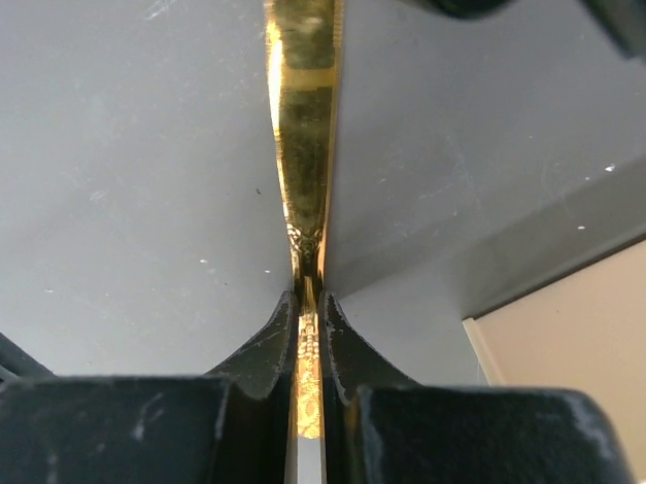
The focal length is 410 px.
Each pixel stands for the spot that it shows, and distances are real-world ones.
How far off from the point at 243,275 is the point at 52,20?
93mm

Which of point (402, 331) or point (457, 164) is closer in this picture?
point (457, 164)

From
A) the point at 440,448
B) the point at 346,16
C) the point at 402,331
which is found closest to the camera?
the point at 440,448

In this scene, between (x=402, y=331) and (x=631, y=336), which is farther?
(x=402, y=331)

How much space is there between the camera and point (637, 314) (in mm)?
120

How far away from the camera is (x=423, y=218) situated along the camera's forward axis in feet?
0.45

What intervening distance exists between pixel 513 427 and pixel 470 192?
11.1 cm

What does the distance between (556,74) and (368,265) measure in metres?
0.08

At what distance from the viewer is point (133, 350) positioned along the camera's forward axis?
0.539ft

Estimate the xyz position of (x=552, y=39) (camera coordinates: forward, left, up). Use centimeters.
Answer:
(11.1, -6.4, 5.6)

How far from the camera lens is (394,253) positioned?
0.469ft

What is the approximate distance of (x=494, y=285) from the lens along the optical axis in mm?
150

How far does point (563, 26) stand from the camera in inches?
4.30

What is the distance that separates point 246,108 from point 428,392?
10.4 centimetres

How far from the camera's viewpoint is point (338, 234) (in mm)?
139

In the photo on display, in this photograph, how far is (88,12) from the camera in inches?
4.18

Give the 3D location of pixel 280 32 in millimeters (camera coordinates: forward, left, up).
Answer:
(108, 11, 56)
